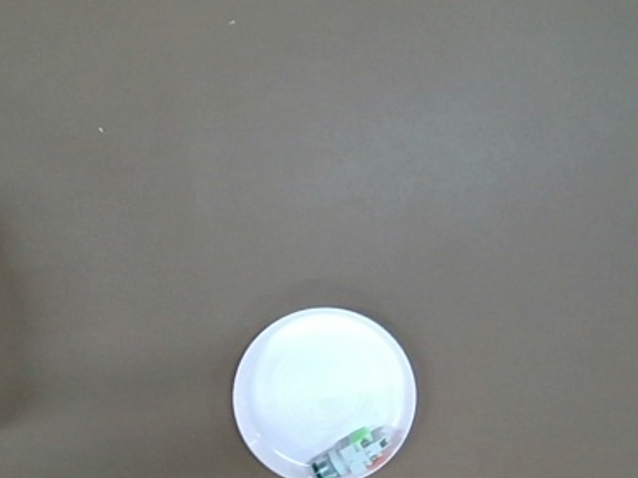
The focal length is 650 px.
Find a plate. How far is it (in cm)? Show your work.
Position in the image: (323, 384)
Edge pixels: (233, 396), (416, 396)
Size in the image = 416 − 233 = 183 px
Real size ≈ 18.5 cm
Depth = focal length × real size ÷ size in the image = 650 × 18.5 ÷ 183 = 65.7 cm
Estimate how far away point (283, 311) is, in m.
0.658
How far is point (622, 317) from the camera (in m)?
0.657
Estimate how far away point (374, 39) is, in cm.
62.7
